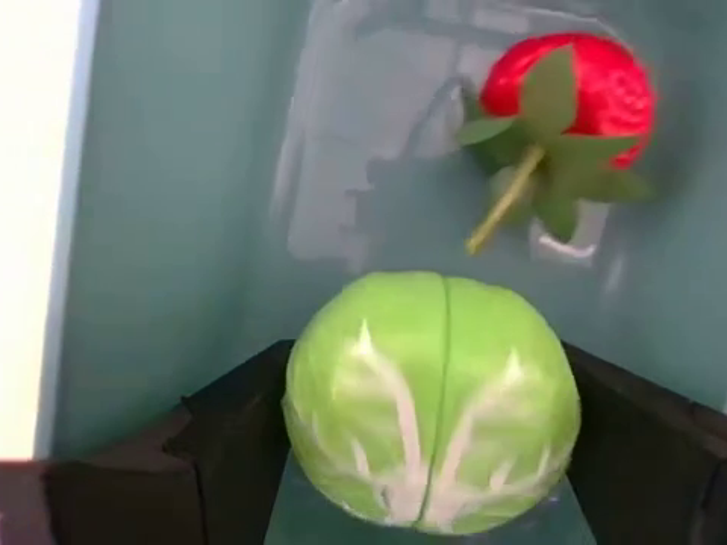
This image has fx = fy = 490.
Query: How far apart are the jaw tips and the red toy strawberry?
A. 6 cm
B. 10 cm
Result: A
Query: What's the distance between the gripper's fingertips and the light green round toy? Round it.
Result: 4 cm.
